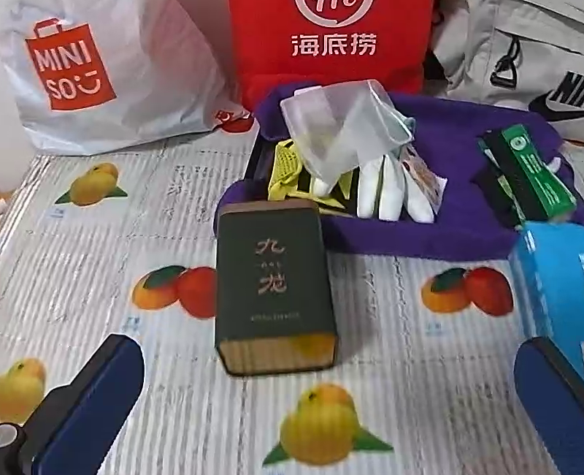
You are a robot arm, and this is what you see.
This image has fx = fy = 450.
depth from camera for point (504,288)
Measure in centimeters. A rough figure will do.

36 centimeters.

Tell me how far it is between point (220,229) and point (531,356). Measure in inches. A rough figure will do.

10 inches.

